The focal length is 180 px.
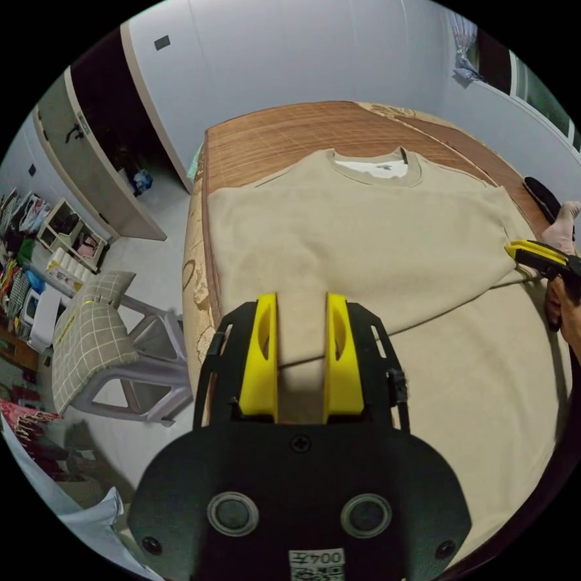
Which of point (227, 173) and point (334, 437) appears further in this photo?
point (227, 173)

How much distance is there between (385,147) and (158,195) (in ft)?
8.114

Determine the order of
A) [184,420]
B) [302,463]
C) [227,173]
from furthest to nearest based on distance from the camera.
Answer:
[184,420] → [227,173] → [302,463]

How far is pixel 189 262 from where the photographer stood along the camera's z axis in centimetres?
27.9

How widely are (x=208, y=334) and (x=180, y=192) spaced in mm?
2115

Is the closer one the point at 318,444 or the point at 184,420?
the point at 318,444

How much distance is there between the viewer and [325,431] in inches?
1.84

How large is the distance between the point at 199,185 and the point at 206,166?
0.346 ft

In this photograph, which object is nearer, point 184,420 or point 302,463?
point 302,463

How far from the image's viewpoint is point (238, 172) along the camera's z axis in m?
0.370

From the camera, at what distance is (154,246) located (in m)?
1.287

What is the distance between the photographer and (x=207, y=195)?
33.5cm

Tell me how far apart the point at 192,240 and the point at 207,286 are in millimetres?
124

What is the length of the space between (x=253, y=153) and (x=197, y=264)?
37.5 cm

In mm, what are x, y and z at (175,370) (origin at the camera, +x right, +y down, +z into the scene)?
(-411, 276, 542)

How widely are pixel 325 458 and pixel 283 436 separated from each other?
14 mm

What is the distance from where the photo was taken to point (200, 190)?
36.9cm

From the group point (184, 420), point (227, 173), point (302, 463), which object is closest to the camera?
point (302, 463)

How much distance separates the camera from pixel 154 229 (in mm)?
1164

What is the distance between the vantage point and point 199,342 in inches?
8.16

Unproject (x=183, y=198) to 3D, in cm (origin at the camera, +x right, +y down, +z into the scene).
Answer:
(-108.0, -93.0, 156.0)

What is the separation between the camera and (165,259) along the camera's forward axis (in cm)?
118.5

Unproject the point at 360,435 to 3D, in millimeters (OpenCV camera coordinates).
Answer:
(22, 46, 44)
